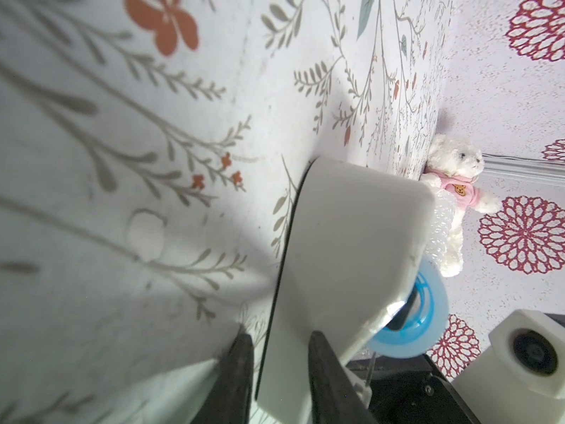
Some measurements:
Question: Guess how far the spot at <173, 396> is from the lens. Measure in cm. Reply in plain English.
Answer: The spot at <173, 396> sits about 7.2 centimetres away.

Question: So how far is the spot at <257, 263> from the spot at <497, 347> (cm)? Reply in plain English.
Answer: 16.6 centimetres or so.

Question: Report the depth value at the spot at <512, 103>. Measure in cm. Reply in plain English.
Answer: Somewhere near 51.6 centimetres.

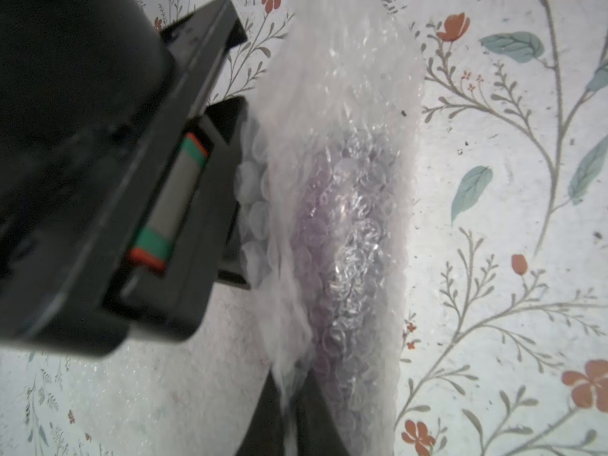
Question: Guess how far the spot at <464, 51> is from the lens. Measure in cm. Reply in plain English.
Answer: The spot at <464, 51> sits about 12.2 centimetres away.

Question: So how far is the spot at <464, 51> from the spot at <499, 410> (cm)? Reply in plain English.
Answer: 15.6 centimetres or so.

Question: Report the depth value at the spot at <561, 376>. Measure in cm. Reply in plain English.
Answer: Somewhere near 11.0 centimetres.

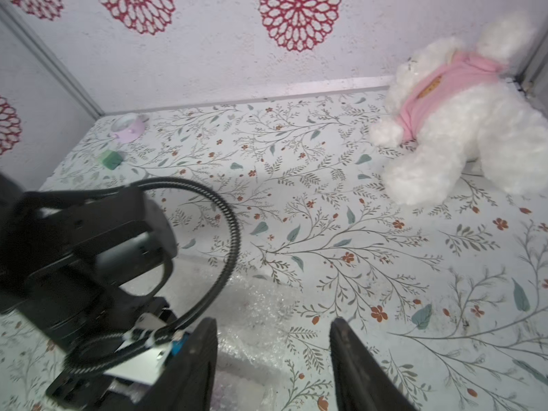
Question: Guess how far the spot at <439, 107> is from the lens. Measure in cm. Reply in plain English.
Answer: The spot at <439, 107> sits about 34.3 centimetres away.

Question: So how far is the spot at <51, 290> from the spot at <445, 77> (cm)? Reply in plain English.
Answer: 51.8 centimetres or so.

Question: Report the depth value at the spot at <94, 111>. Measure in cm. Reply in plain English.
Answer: Somewhere near 77.9 centimetres.

